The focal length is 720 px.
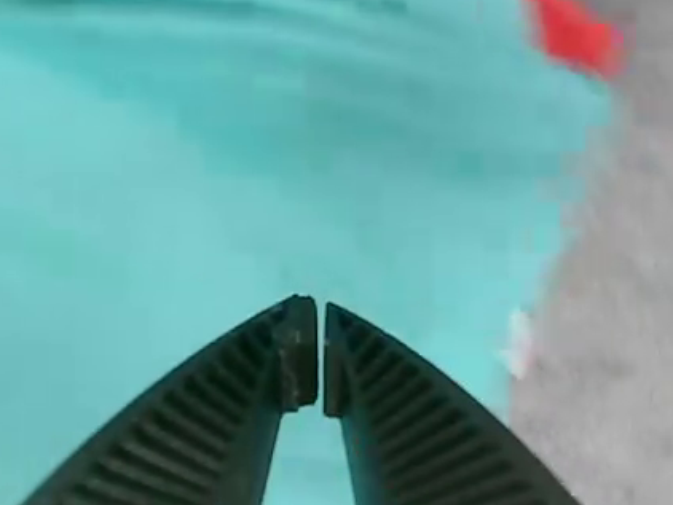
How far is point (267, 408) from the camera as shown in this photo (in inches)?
4.38

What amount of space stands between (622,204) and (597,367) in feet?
0.178

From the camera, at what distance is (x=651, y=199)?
21.8 centimetres

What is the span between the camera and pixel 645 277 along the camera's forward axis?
0.746ft

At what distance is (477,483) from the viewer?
0.292ft

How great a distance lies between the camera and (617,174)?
215 millimetres

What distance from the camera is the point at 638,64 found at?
20.3cm

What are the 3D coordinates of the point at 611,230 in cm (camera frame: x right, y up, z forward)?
(8.4, 0.7, 22.0)

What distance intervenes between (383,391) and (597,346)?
146 millimetres

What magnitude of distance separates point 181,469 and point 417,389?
0.036 metres

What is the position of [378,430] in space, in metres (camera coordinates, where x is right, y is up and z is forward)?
(0.006, -0.024, 0.100)

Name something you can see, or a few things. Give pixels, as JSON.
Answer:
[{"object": "teal shirt", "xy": [165, 139]}]

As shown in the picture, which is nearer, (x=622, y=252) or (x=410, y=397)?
(x=410, y=397)

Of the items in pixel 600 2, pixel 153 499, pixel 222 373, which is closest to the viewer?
pixel 153 499

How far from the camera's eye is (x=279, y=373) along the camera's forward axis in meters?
0.120

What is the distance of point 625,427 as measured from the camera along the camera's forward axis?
9.62 inches

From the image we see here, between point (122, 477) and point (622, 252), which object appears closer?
point (122, 477)
